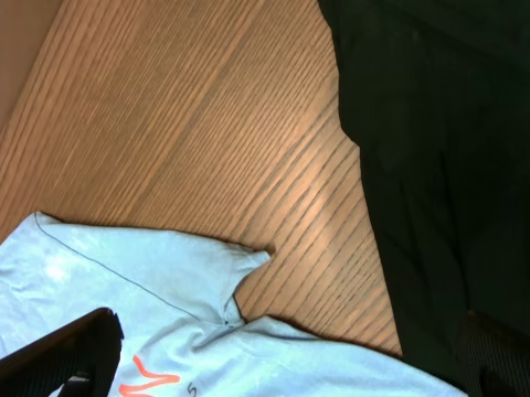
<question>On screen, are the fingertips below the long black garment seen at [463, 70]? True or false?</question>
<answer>true</answer>
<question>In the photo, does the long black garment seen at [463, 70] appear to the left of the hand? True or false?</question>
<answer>false</answer>
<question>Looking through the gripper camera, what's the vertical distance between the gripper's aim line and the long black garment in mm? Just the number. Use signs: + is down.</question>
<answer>-49</answer>
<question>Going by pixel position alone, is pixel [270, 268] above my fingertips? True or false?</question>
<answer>true</answer>
